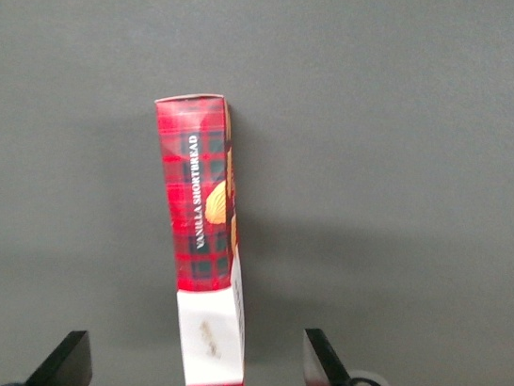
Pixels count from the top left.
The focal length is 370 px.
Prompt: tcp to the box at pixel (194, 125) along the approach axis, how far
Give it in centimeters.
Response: 6.9

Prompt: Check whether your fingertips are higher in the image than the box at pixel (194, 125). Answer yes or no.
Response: no

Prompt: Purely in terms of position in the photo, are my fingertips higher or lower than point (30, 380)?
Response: higher

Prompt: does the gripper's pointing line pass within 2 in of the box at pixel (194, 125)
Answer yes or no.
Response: no

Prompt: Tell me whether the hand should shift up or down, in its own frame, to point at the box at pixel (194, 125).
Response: up

